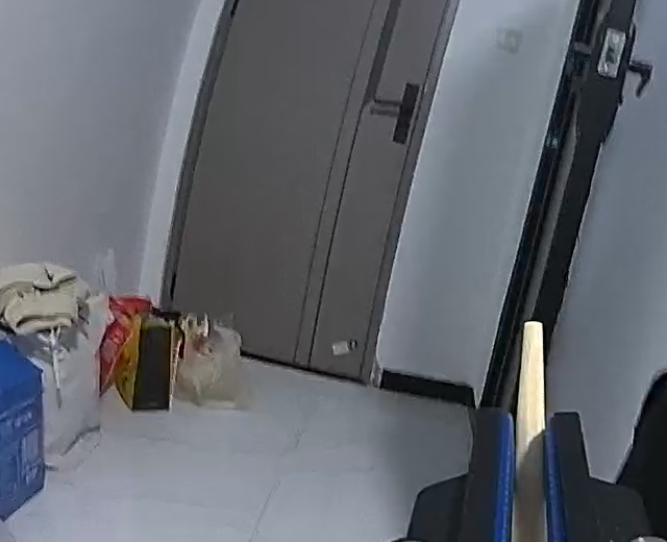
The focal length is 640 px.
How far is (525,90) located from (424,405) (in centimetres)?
118.2

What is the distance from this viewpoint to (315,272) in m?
2.353

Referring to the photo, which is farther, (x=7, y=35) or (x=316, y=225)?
(x=316, y=225)

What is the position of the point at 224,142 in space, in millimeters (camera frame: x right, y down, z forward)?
(-418, -465, 2334)

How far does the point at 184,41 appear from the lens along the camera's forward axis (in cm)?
218.3

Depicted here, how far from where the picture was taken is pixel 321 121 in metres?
2.271

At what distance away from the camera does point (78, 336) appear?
1319 mm

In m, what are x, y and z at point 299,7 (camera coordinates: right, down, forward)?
(-0.166, -0.949, 2.225)

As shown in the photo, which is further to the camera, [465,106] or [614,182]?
[465,106]

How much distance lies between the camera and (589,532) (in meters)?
0.081

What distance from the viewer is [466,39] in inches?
84.50

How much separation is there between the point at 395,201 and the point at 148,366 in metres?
1.047

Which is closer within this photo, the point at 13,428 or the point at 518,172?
the point at 13,428

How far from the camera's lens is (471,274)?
2.259 m

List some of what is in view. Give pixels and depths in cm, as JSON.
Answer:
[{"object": "pale tiled floor", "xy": [275, 481], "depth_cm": 151.4}, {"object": "grey-brown panelled door", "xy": [327, 105], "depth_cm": 226.0}]

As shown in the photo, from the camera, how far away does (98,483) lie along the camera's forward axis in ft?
4.310

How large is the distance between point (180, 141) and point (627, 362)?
72.65 inches

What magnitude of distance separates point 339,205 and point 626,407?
1.584 meters
